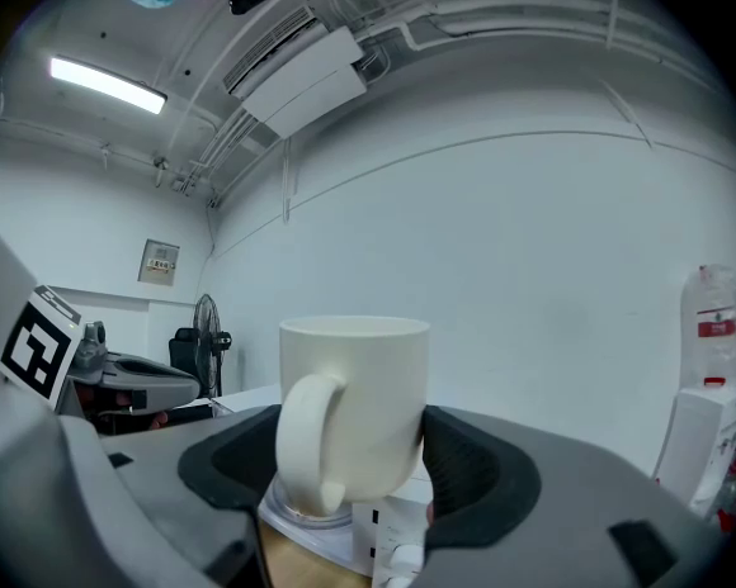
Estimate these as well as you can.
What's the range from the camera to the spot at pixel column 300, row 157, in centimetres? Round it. 156 centimetres.
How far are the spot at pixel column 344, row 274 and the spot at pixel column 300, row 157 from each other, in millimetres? 1380 millimetres.
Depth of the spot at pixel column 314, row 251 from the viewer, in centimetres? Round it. 121 centimetres.
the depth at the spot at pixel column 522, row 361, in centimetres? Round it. 61 centimetres.
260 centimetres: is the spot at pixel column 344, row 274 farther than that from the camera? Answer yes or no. No.
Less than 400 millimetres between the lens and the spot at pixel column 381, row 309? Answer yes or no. No.
